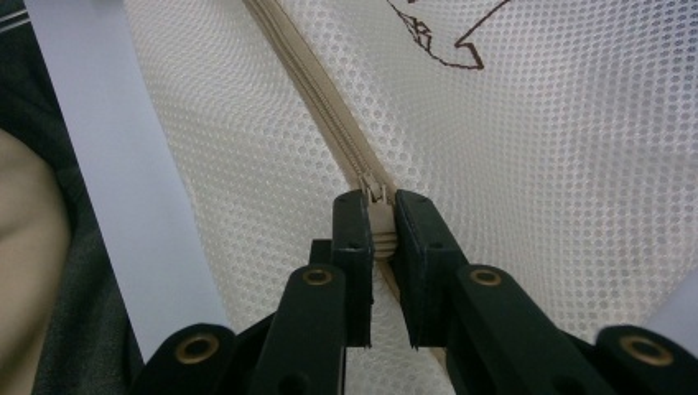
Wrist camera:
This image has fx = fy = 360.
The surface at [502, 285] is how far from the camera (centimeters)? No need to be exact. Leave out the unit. 7
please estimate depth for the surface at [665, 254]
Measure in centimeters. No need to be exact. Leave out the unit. 13
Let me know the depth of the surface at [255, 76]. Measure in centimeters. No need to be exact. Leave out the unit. 13
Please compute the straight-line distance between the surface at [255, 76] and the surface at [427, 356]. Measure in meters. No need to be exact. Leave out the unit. 0.11
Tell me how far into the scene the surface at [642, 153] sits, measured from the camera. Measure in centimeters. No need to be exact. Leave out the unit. 14
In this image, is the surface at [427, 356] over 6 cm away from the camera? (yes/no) yes
